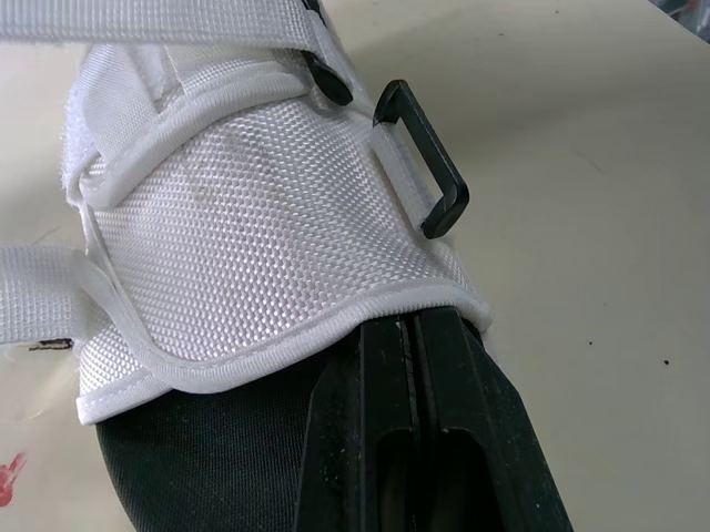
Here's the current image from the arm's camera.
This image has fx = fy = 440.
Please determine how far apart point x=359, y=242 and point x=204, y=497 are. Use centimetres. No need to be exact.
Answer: 6
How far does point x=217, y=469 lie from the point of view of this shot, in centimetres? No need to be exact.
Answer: 9
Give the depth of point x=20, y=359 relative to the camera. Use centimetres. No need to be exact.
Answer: 14
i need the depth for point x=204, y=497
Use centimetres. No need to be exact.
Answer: 9
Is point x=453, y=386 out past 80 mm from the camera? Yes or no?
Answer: No.
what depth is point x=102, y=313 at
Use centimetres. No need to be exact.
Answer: 11
